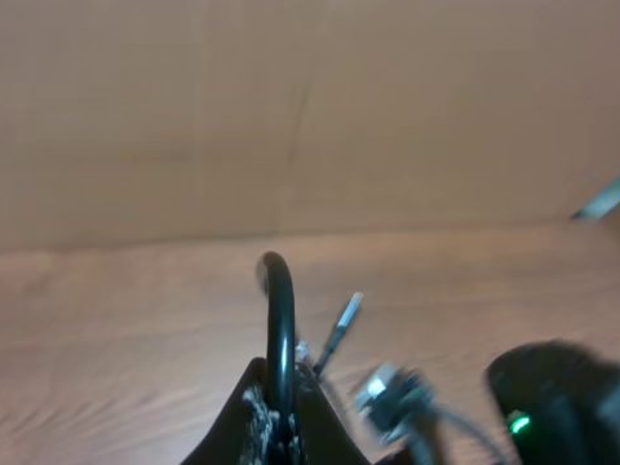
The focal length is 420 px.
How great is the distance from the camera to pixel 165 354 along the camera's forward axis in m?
0.593

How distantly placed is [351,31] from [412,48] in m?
0.087

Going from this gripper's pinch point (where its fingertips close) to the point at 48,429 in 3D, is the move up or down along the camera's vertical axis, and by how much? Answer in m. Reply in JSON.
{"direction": "down", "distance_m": 0.214}

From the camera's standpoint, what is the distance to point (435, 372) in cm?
66.4

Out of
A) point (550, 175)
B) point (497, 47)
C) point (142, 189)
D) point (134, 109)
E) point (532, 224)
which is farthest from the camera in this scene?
point (532, 224)

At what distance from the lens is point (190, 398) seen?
563 mm

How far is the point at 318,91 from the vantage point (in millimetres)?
547

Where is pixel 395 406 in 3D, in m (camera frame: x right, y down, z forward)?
(0.053, 0.107, 0.262)

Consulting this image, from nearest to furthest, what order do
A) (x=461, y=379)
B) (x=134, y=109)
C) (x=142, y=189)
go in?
(x=134, y=109) → (x=142, y=189) → (x=461, y=379)

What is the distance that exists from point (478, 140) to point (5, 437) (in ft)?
2.576

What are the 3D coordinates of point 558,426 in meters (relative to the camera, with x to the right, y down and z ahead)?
(0.123, 0.096, 0.213)

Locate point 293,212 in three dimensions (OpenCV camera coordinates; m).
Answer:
(-0.029, -0.035, 0.731)

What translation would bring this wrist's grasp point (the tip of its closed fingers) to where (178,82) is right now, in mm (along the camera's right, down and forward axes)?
(-150, -213, 395)

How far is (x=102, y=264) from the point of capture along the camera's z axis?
65.8 centimetres

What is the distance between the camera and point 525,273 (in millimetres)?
832

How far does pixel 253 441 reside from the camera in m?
0.061

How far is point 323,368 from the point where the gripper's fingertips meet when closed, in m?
0.556

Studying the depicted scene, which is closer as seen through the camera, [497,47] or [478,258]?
[497,47]

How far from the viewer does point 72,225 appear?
629 mm

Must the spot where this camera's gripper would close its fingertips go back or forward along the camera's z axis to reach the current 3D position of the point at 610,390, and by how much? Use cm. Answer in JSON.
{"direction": "forward", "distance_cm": 10.6}

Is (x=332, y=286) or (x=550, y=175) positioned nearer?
(x=332, y=286)

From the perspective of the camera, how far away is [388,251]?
79.7 centimetres

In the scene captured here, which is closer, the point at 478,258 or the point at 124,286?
the point at 124,286

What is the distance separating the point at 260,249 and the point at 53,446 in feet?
1.338

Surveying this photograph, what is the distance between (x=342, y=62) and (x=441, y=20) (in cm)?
12.4

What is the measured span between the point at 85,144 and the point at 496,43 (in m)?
0.545

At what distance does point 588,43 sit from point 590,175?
0.340 m
